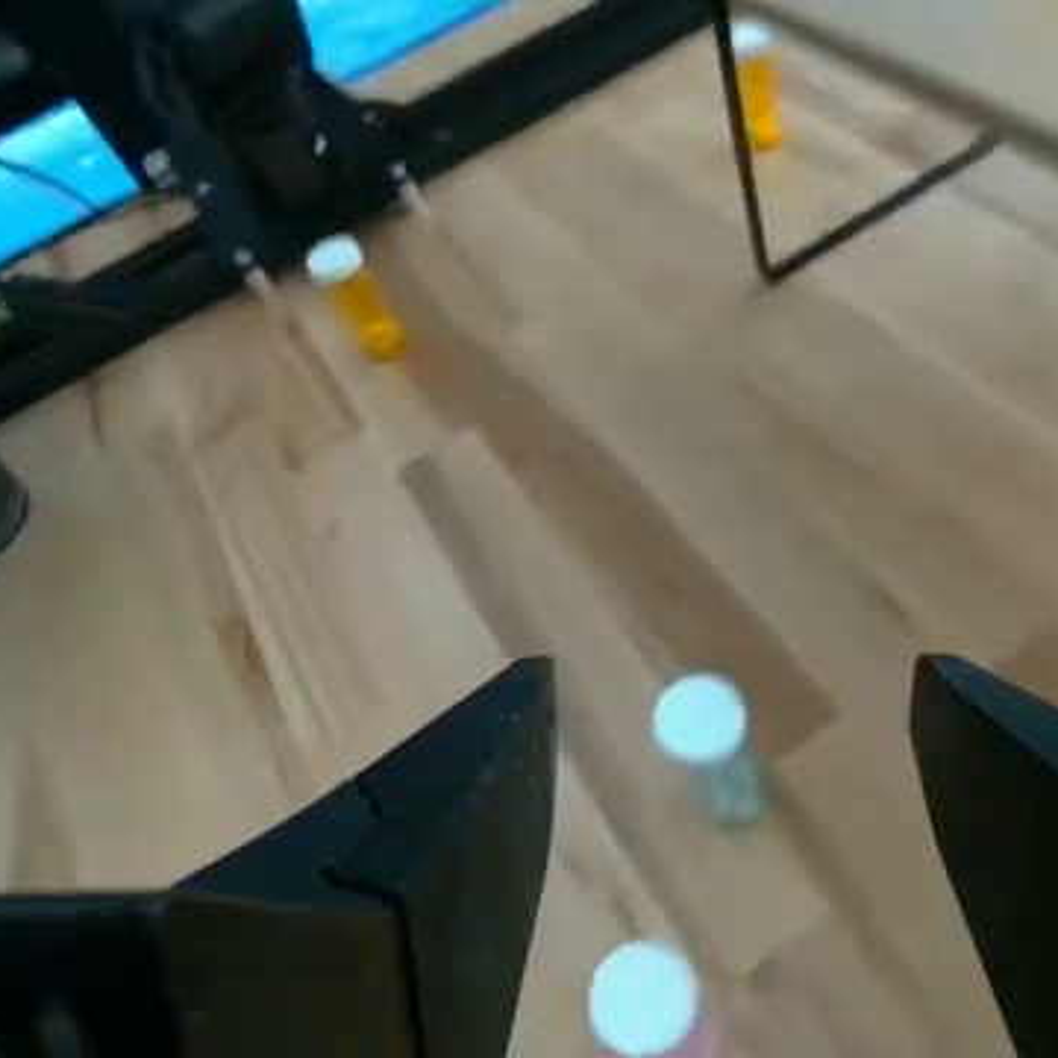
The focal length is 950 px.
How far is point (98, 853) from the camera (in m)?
0.364
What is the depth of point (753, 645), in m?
0.354
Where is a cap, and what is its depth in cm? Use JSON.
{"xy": [645, 994], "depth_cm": 23.2}
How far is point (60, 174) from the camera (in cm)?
74.1
